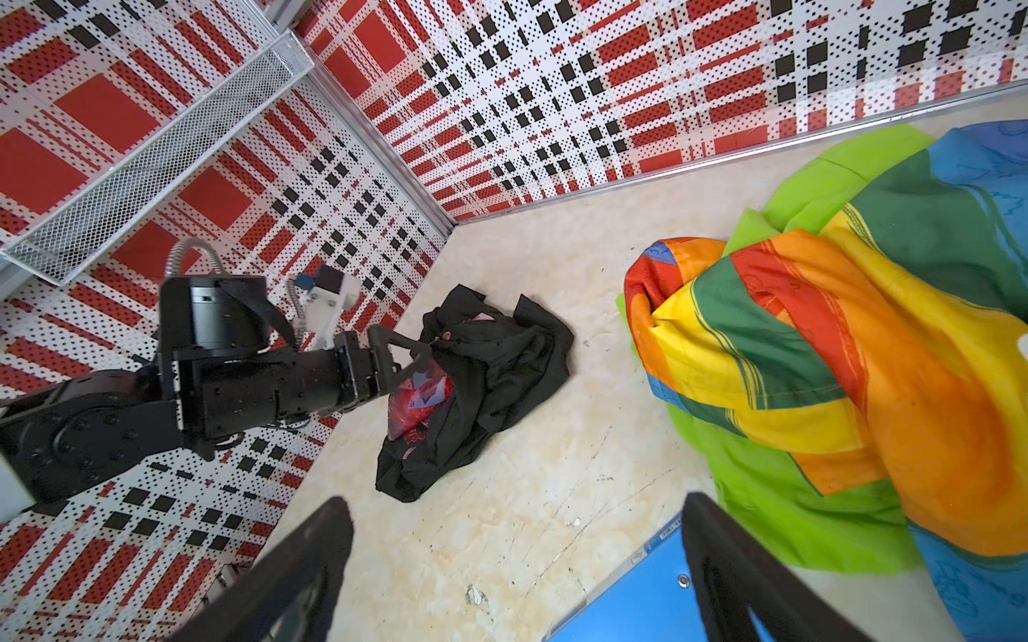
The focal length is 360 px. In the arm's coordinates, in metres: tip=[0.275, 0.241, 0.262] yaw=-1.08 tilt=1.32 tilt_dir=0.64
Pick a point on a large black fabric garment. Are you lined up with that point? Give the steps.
Large black fabric garment: at (501, 355)
Spot straight below the gripper: (709, 639)
Offset right in the image: about -0.136 m
Offset up in the image: about 0.251 m
Image right, in the arm's axes = (cos(yaw), sin(yaw)) = (cos(-1.08), sin(-1.08)) = (0.471, -0.882)
Image up, in the arm's axes = (-sin(yaw), cos(yaw)) = (0.882, 0.471)
Move = offset right * image right + offset up * image up = -0.136 * (0.471, -0.882) + 0.251 * (0.882, 0.471) = (0.157, 0.238) m
New position = tip + move = (0.275, 0.241) + (0.157, 0.238) = (0.432, 0.479) m
Distance to move = sqrt(0.157^2 + 0.238^2) = 0.285 m
Lined up (within 0.02 m)? 0.285 >= 0.02, so no
